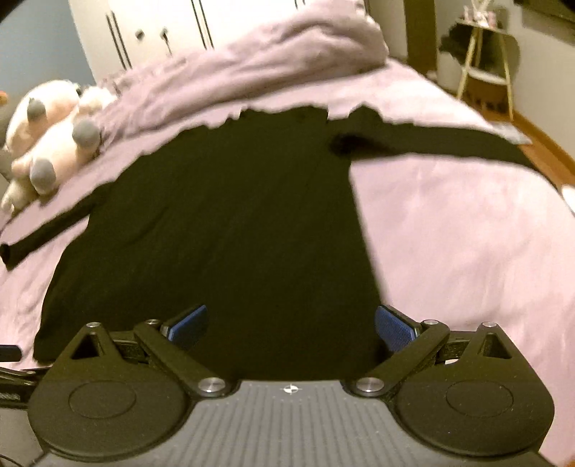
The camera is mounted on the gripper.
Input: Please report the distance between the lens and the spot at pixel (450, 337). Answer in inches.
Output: It's about 3.1 in away.
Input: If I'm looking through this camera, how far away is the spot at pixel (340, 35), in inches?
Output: Around 21.7 in.
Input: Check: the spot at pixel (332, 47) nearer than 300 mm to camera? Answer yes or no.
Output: no
